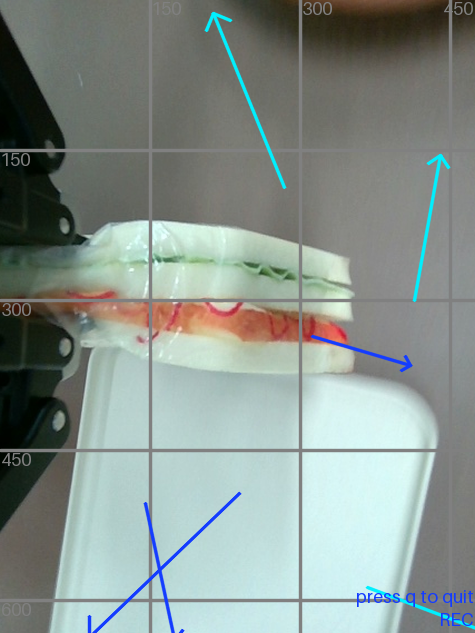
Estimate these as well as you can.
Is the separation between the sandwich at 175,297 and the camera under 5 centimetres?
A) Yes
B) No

B) No

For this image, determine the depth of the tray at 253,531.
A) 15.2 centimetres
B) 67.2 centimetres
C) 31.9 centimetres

C) 31.9 centimetres

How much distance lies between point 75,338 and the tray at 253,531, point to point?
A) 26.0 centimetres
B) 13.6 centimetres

A) 26.0 centimetres

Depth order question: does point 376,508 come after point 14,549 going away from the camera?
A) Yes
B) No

B) No

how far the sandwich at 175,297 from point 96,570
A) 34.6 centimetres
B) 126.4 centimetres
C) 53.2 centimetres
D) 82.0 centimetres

A) 34.6 centimetres

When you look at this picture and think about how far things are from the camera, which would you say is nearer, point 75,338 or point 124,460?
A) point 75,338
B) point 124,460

A) point 75,338

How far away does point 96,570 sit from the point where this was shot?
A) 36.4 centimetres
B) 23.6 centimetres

A) 36.4 centimetres

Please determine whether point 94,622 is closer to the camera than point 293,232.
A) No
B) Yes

A) No

